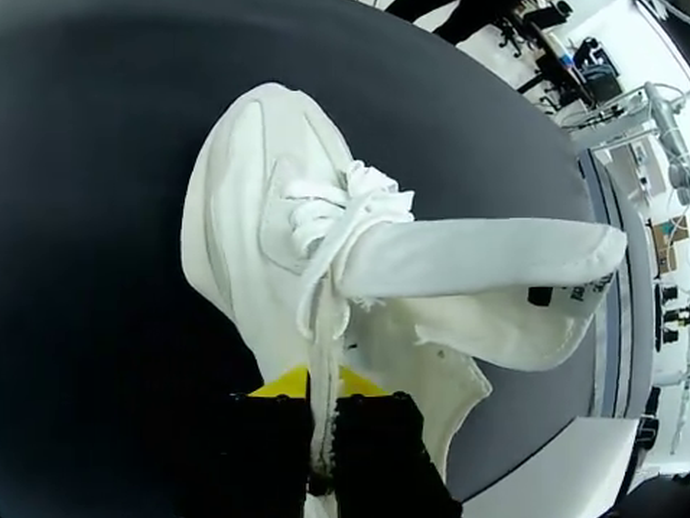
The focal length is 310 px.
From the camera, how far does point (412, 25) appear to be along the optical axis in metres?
0.38

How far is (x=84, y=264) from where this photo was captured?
0.15m

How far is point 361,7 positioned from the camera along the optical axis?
1.105ft

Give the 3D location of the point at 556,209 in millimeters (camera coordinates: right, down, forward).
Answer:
(393, -85, 460)

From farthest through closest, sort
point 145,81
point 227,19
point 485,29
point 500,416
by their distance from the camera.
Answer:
point 485,29
point 500,416
point 227,19
point 145,81

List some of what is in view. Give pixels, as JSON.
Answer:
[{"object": "shoe", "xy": [283, 227]}]

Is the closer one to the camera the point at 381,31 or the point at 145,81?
the point at 145,81

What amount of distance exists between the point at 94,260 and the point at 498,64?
358.9cm

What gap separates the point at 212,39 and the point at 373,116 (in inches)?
7.28

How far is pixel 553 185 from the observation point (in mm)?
480

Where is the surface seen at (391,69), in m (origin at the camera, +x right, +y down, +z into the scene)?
(0.062, -0.233, 0.323)

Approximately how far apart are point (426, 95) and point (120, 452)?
474 millimetres

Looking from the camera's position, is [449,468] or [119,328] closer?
[119,328]

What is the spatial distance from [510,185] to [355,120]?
10.06 inches

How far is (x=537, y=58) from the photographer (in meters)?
3.33

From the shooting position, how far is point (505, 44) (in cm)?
278.8

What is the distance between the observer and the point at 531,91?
269.8 cm

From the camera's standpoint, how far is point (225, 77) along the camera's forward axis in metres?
0.22
